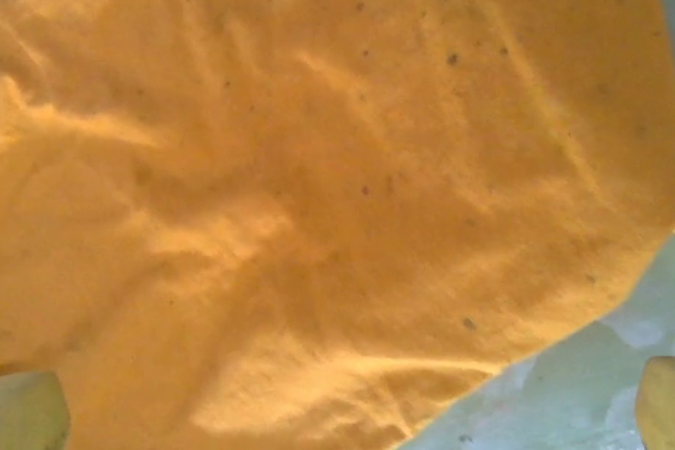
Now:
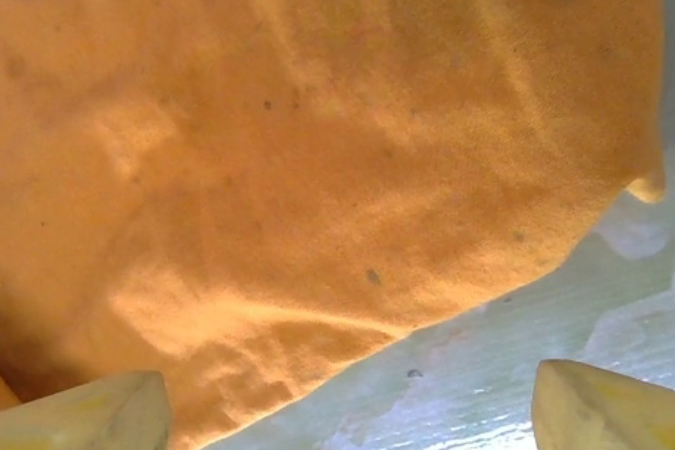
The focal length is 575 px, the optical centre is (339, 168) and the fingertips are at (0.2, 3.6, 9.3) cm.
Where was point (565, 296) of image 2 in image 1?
[585, 377]
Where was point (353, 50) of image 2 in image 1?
[436, 143]
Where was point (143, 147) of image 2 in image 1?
[259, 232]
